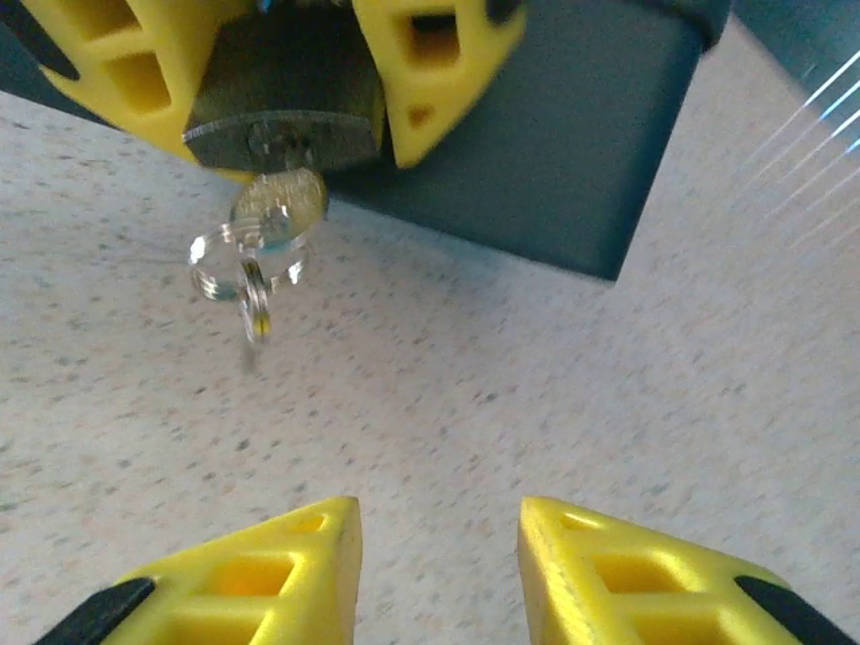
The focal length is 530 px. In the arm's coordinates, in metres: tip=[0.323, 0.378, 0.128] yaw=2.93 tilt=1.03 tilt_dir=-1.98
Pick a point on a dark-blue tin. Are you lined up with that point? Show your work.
Dark-blue tin: at (565, 148)
Where the gripper would land if lowered vertically: (341, 582)
Gap right in the image ≈ 0.021 m
Gap up in the image ≈ 0.076 m
Image right, in the arm's axes = (cos(yaw), sin(yaw)) = (cos(2.93), sin(2.93)) = (-0.978, 0.210)
Image up, in the arm's axes = (-sin(yaw), cos(yaw)) = (-0.210, -0.978)
Move = gap right × image right + gap up × image up = 0.021 × (-0.978, 0.210) + 0.076 × (-0.210, -0.978) = (-0.036, -0.070) m
Target = tip + move = (0.323, 0.378) + (-0.036, -0.070) = (0.287, 0.308) m
Length of the move = √((-0.036)² + (-0.070)²) = 0.079 m
Lined up (within 0.02 m)? 0.079 ≥ 0.02, so no
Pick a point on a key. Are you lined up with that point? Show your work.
Key: at (278, 202)
Where the gripper would land if lowered vertically: (341, 582)
Gap right in the image ≈ -0.036 m
Gap up in the image ≈ 0.042 m
Image right, in the arm's axes = (cos(yaw), sin(yaw)) = (cos(2.93), sin(2.93)) = (-0.978, 0.210)
Image up, in the arm's axes = (-sin(yaw), cos(yaw)) = (-0.210, -0.978)
Move = gap right × image right + gap up × image up = -0.036 × (-0.978, 0.210) + 0.042 × (-0.210, -0.978) = (0.026, -0.049) m
Target = tip + move = (0.323, 0.378) + (0.026, -0.049) = (0.349, 0.329) m
Length of the move = √(0.026² + (-0.049)²) = 0.055 m
Lined up (within 0.02 m)? 0.055 ≥ 0.02, so no
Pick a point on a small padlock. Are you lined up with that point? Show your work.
Small padlock: at (277, 89)
Where the gripper would land if lowered vertically: (341, 582)
Gap right in the image ≈ -0.038 m
Gap up in the image ≈ 0.057 m
Image right, in the arm's axes = (cos(yaw), sin(yaw)) = (cos(2.93), sin(2.93)) = (-0.978, 0.210)
Image up, in the arm's axes = (-sin(yaw), cos(yaw)) = (-0.210, -0.978)
Move = gap right × image right + gap up × image up = -0.038 × (-0.978, 0.210) + 0.057 × (-0.210, -0.978) = (0.025, -0.064) m
Target = tip + move = (0.323, 0.378) + (0.025, -0.064) = (0.348, 0.314) m
Length of the move = √(0.025² + (-0.064)²) = 0.069 m
Lined up (within 0.02 m)? 0.069 ≥ 0.02, so no
